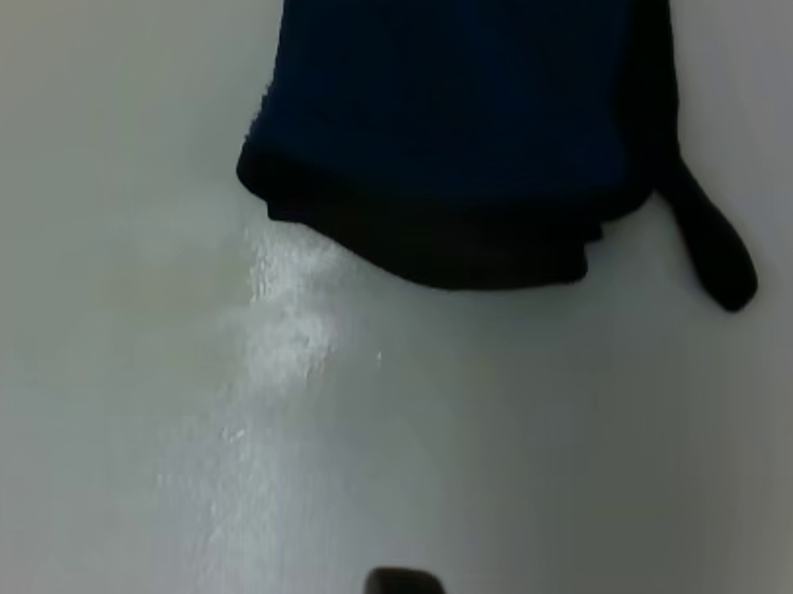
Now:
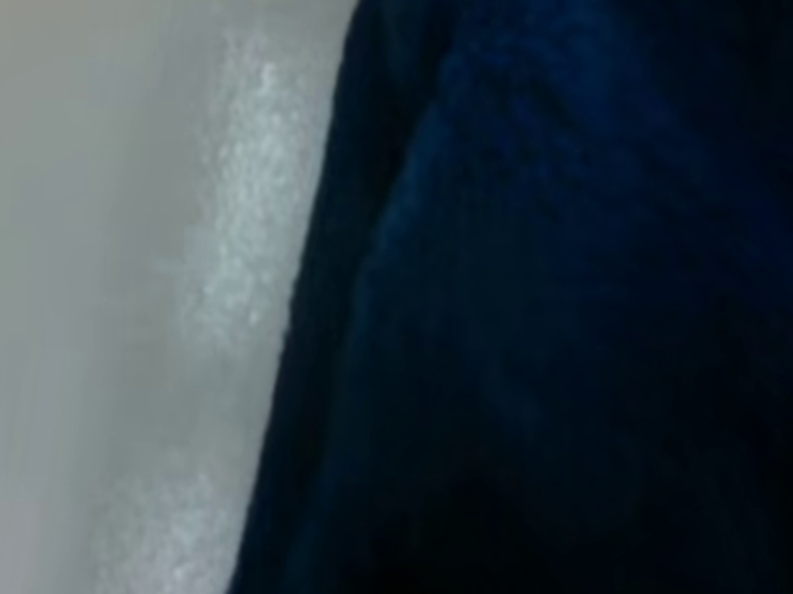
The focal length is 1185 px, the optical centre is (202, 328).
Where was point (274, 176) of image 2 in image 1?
out of view
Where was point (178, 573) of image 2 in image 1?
[246, 63]
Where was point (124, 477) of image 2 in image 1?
[221, 24]
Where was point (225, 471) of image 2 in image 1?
[263, 16]
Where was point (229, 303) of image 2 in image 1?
out of view
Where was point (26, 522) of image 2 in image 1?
[181, 49]
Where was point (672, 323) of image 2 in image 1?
out of view
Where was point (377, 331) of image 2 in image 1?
out of view
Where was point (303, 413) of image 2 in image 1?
out of view
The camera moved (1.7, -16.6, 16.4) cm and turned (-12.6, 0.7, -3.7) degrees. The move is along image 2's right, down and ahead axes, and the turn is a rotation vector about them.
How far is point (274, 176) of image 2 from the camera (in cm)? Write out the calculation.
Same point in image 1: out of view, so can't triangulate
Estimated depth ≈ 12.3 cm
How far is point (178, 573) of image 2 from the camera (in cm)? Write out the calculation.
Same point in image 1: (246, 63)
Lens distortion: small
Without the rotation = (246, 63) rotated by (12.6, -0.7, 3.7) degrees = (262, -226)
Parallax in y = -226 − 573 = -799 px
Pixels from centre = -226 − 328 = -554 px
Depth = (focal length × move down − pixels from centre × move ahead) ÷ parallax = (1185 × (-16.6) − (-554) × 16.4) ÷ (-799) = (-19671 − (-9085.6)) ÷ (-799) = -10585.4 ÷ (-799) = 13.2 cm
